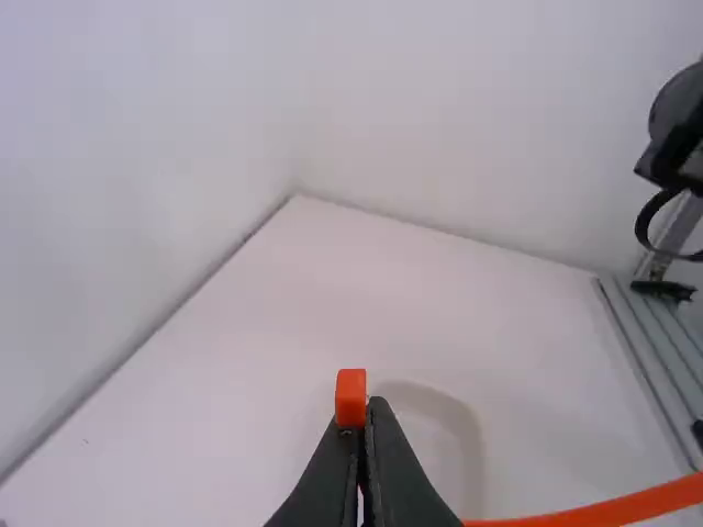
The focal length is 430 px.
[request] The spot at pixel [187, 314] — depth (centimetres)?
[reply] 58.4
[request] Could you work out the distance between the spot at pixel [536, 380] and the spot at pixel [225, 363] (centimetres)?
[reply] 41.8
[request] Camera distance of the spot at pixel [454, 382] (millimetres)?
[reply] 564
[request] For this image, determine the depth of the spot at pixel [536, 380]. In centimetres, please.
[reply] 59.4
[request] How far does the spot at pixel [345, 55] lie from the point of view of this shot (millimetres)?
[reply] 833
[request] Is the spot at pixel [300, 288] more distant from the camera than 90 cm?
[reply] no
